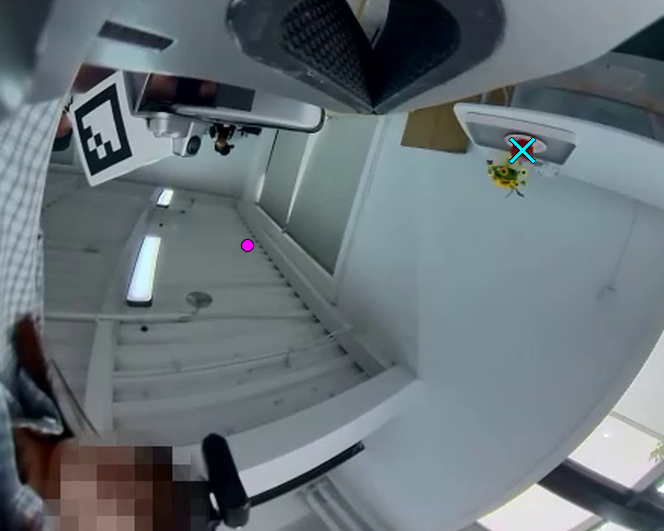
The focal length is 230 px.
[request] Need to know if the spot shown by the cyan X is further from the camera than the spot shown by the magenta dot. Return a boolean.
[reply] false
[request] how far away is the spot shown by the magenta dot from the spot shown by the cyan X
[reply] 12.2 ft
